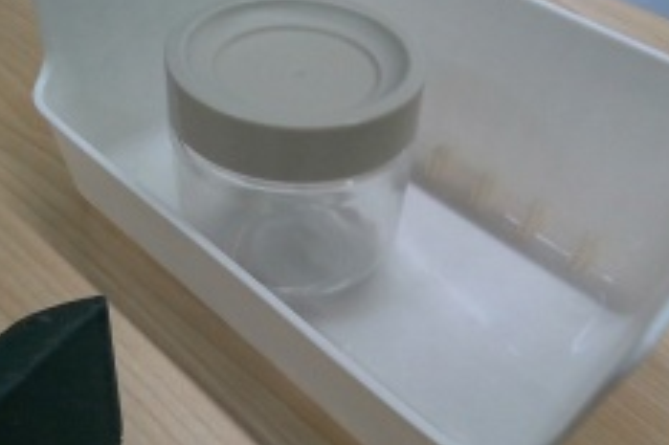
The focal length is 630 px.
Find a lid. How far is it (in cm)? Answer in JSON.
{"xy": [297, 78], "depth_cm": 19.1}
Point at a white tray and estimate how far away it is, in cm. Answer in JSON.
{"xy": [604, 162], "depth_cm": 23.0}
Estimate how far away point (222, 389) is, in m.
0.214
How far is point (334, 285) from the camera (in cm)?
21.7
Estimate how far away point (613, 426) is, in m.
0.216
